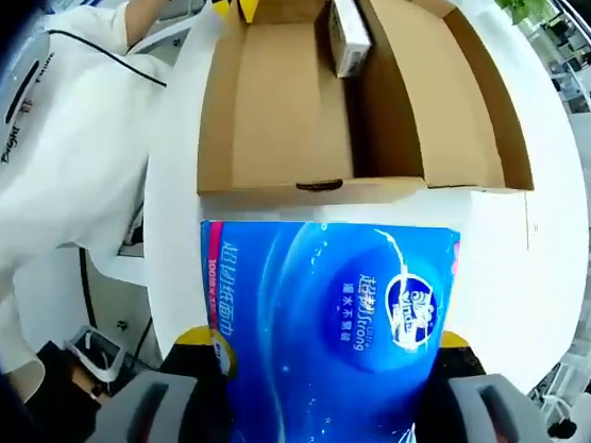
Of the two, the surface at (337,237) and the surface at (256,162), the farther is the surface at (256,162).
The depth of the surface at (364,39) is seventeen centimetres.
Seen from the camera, the surface at (372,141) lies at a depth of twenty-two centimetres.
Looking through the camera, the surface at (488,259) is about twenty-two centimetres away.
The surface at (483,362) appears at a camera distance of twenty-one centimetres.
The z-distance from the camera to the surface at (449,323) is twenty-two centimetres.
